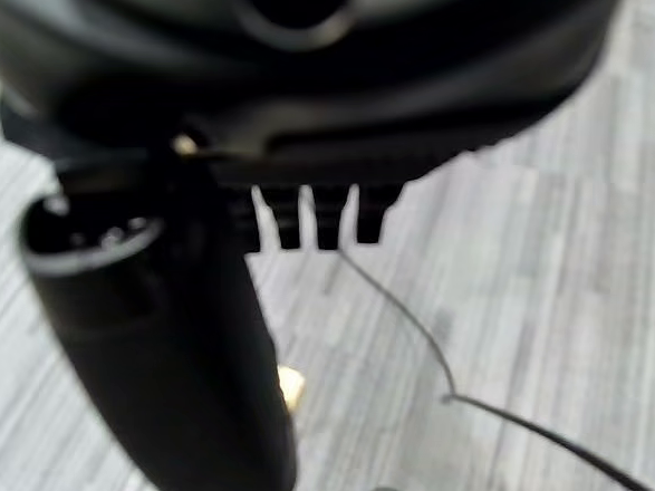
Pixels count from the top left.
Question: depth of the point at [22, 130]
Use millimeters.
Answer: 60 millimeters

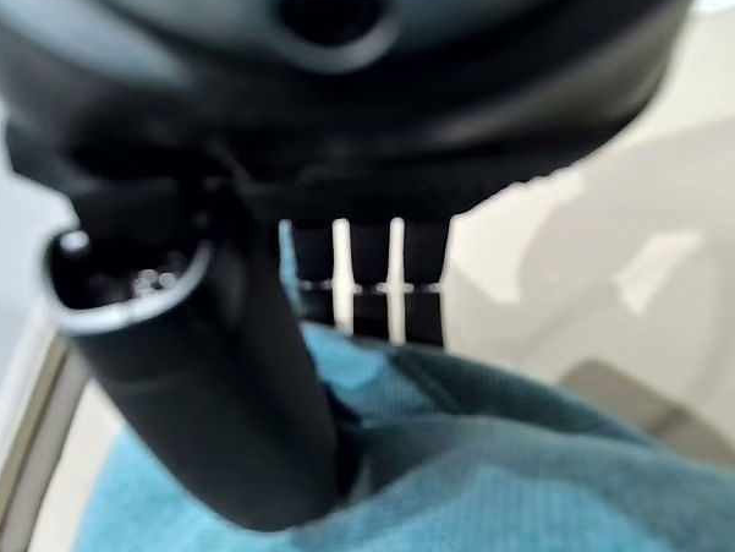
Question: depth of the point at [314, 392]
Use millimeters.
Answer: 85 millimeters

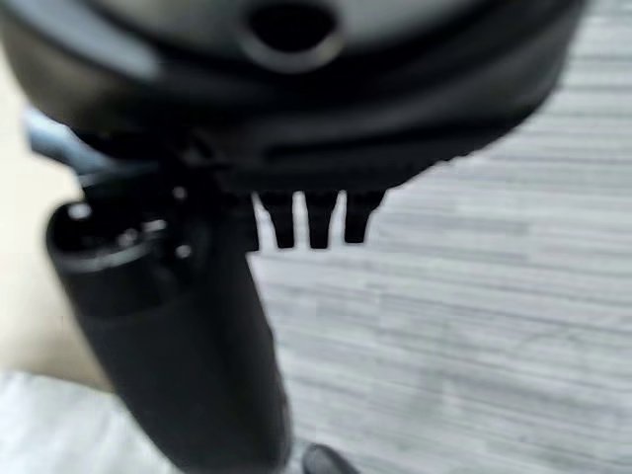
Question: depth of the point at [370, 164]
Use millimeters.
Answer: 61 millimeters

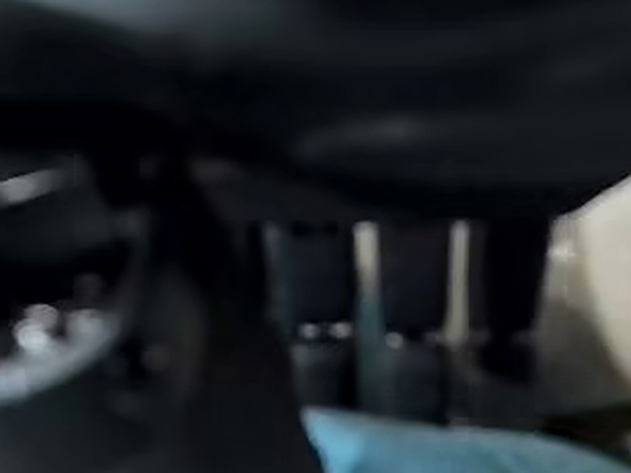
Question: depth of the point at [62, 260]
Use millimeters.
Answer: 66 millimeters

